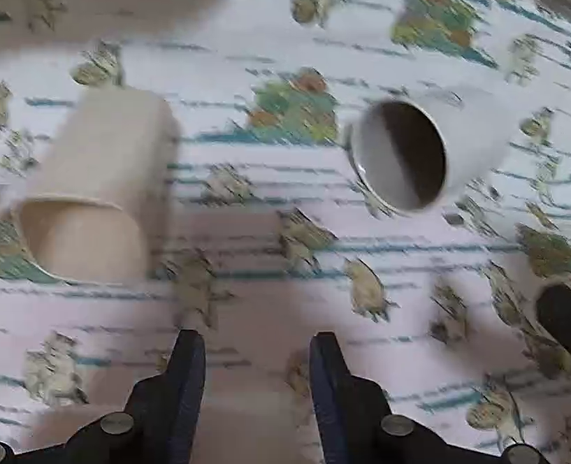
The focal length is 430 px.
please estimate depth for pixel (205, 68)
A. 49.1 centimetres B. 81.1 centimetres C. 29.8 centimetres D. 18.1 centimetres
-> C. 29.8 centimetres
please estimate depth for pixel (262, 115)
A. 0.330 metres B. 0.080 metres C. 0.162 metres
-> A. 0.330 metres
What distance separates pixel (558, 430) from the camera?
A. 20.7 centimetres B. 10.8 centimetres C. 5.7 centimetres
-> A. 20.7 centimetres
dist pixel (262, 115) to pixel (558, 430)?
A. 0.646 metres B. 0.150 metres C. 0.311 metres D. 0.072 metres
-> C. 0.311 metres
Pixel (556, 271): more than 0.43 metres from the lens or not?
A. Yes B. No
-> B. No
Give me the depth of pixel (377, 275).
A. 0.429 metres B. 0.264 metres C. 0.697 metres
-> B. 0.264 metres
